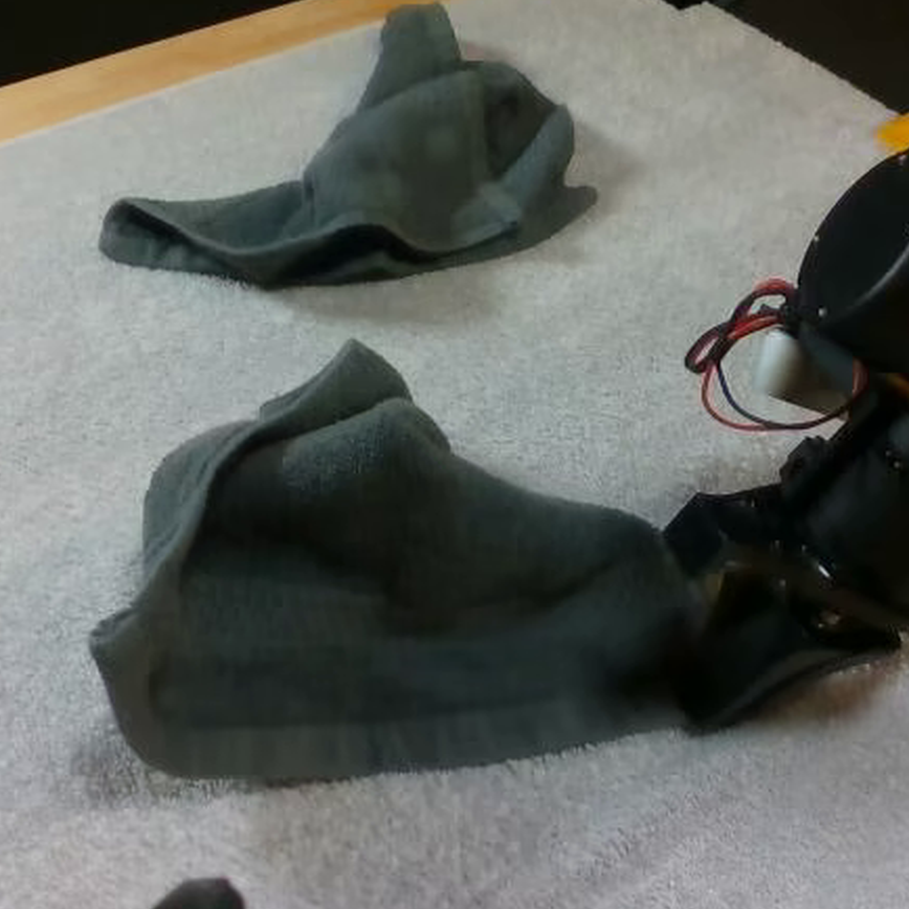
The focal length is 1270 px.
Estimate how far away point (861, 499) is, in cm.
34.0
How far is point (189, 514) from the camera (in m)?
0.369
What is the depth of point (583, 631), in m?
0.404
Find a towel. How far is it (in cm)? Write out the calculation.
Location: (357, 606)
Edge pixels: (142, 581), (652, 527)
Size in the image = sqrt((652 - 142)^2 + (581 - 527)^2) = 513 px
Actual size: about 15.6 cm
Distance = focal length * actual size / size in the image = 1270 * 15.6 / 513 = 38.6 cm
